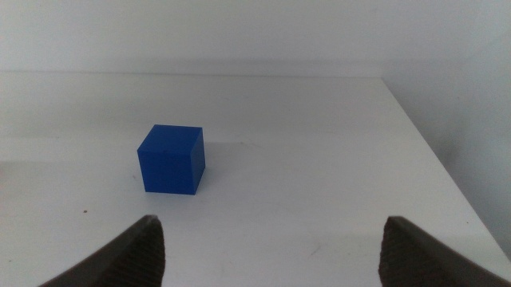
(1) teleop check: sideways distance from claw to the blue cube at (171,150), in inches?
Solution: 3.3 inches to the left.
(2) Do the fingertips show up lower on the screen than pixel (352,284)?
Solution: No.
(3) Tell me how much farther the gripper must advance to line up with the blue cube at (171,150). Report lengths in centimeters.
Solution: 21.3 centimeters.
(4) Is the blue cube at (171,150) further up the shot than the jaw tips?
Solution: Yes.
